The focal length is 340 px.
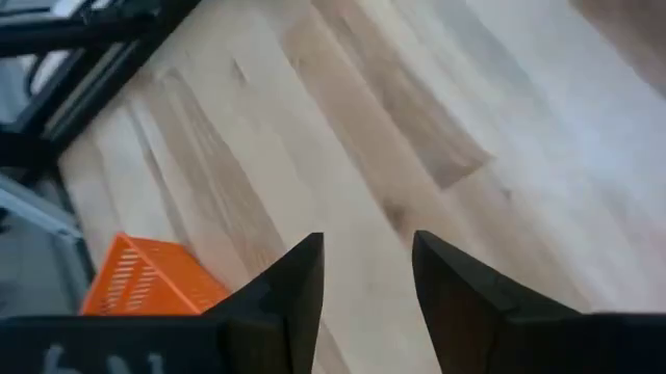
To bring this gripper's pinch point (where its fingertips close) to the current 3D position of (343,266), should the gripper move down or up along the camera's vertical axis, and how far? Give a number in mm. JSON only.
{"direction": "down", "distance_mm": 44}

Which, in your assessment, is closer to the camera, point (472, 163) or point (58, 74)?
point (472, 163)

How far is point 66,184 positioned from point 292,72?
1.233 ft

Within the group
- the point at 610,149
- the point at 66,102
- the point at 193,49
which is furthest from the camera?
the point at 66,102

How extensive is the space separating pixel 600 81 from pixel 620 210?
7.8 centimetres

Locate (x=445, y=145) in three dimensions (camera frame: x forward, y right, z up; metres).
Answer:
(0.239, 0.079, 0.030)

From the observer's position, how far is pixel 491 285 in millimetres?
68

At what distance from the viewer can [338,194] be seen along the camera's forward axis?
0.274m

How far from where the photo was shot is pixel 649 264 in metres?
0.188

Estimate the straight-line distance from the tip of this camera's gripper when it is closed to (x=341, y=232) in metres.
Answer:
0.163

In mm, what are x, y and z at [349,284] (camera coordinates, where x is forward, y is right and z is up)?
(266, 11, -76)

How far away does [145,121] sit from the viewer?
387mm

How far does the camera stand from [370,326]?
25.6 centimetres

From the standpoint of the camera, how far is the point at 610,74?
0.200m

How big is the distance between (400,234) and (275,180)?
122mm

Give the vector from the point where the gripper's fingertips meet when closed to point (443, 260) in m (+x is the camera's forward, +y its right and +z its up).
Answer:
(-0.028, 0.016, 0.001)

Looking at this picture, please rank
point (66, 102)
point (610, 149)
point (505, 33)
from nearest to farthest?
point (610, 149) < point (505, 33) < point (66, 102)

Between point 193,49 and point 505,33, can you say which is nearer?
point 505,33

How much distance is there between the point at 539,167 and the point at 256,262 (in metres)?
0.237

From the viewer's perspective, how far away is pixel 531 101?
21.7cm

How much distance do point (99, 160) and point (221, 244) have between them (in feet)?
0.755

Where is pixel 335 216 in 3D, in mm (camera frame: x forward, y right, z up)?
(274, 0, -23)

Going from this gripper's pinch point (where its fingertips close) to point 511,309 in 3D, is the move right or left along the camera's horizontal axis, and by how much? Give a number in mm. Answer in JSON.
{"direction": "right", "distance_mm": 20}

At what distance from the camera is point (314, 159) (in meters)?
0.286

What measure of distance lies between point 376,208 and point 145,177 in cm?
27.8

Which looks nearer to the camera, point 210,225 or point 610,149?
point 610,149

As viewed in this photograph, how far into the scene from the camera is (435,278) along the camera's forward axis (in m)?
0.084
